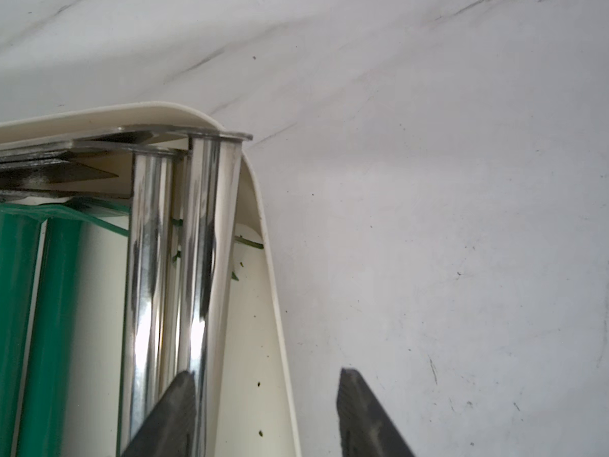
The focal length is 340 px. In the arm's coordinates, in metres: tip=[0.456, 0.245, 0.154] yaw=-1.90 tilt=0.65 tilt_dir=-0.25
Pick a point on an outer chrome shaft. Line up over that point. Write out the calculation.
Outer chrome shaft: at (205, 259)
Going straight down, the gripper lands at: (283, 317)
Offset right in the picture ≈ -0.032 m
Offset up in the picture ≈ 0.034 m
Picture right, in the arm's axes = (cos(yaw), sin(yaw)) = (cos(-1.90), sin(-1.90)) = (-0.323, -0.946)
Picture up, in the arm's axes = (-sin(yaw), cos(yaw)) = (0.946, -0.323)
Move = offset right × picture right + offset up × picture up = -0.032 × (-0.323, -0.946) + 0.034 × (0.946, -0.323) = (0.042, 0.019) m
New position = tip + move = (0.456, 0.245) + (0.042, 0.019) = (0.498, 0.264) m
Length of the move = √(0.042² + 0.019²) = 0.046 m
Lined up to begin with (within 0.02 m)? 0.046 ≥ 0.02, so no
